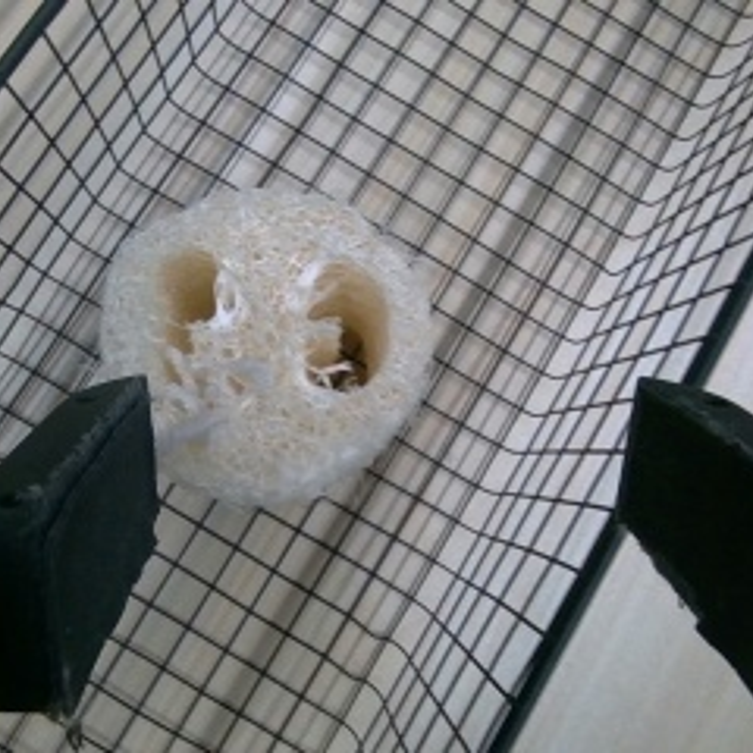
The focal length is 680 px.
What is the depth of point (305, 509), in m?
0.200
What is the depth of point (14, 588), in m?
0.064
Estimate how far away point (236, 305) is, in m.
0.125
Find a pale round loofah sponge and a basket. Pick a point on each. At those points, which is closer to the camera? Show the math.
Pale round loofah sponge: pixel (268, 305), depth ≈ 12.5 cm
Basket: pixel (575, 145), depth ≈ 21.7 cm
Depths: 12.5 < 21.7
Closer to the camera: pale round loofah sponge
